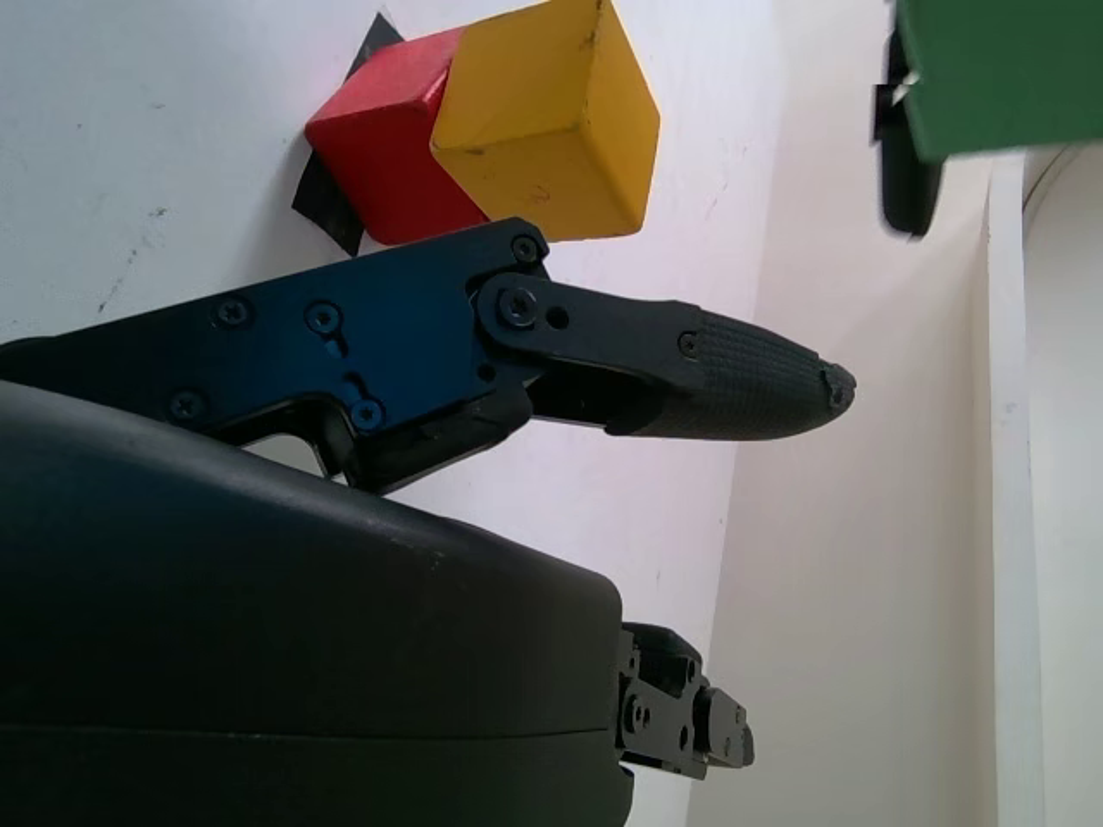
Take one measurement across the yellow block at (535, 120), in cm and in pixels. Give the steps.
Actual size: about 6.9 cm
Edge pixels: (436, 120), (659, 120)
Size in the image = 659 - 436 = 223 px
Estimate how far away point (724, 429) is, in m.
0.11
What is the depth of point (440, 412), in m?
0.09
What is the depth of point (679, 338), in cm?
9.9
